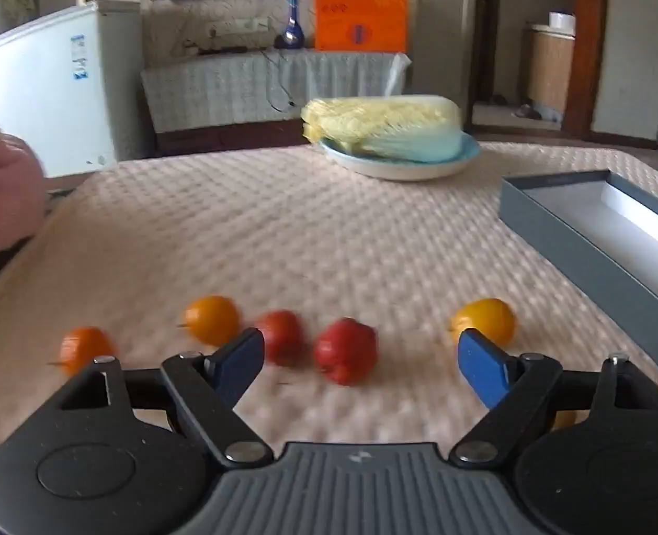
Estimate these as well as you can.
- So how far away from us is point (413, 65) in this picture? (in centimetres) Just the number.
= 187.0
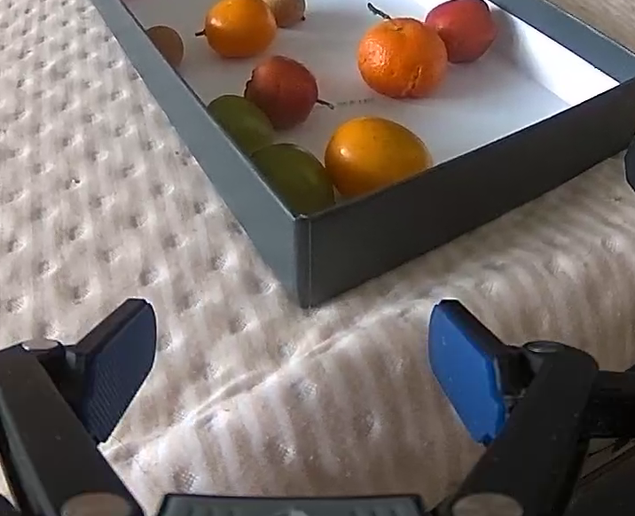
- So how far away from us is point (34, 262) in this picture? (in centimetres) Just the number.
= 22.8
